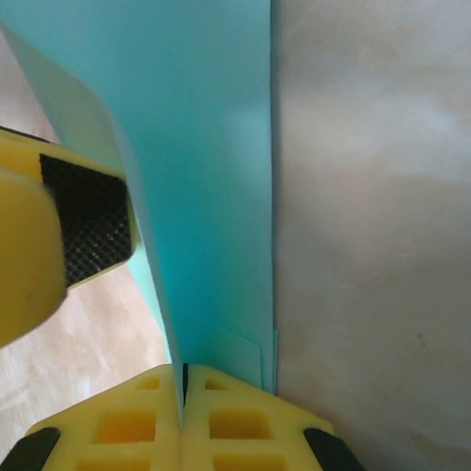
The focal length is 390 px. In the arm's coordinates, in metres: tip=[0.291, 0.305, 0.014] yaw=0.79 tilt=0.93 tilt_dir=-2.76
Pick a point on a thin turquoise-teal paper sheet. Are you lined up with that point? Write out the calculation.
Thin turquoise-teal paper sheet: pixel (174, 74)
Spot straight below the gripper: (201, 378)
Offset right in the image ≈ -0.005 m
Offset up in the image ≈ 0.073 m
Image right, in the arm's axes = (cos(yaw), sin(yaw)) = (cos(0.79), sin(0.79)) = (0.704, 0.710)
Image up, in the arm's axes = (-sin(yaw), cos(yaw)) = (-0.710, 0.704)
Move = offset right × image right + offset up × image up = -0.005 × (0.704, 0.710) + 0.073 × (-0.710, 0.704) = (-0.055, 0.048) m
Goal = tip + move = (0.291, 0.305) + (-0.055, 0.048) = (0.236, 0.353) m
Distance to move = √((-0.055)² + 0.048²) = 0.073 m
Lined up (within 0.02 m)? 0.073 ≥ 0.02, so no
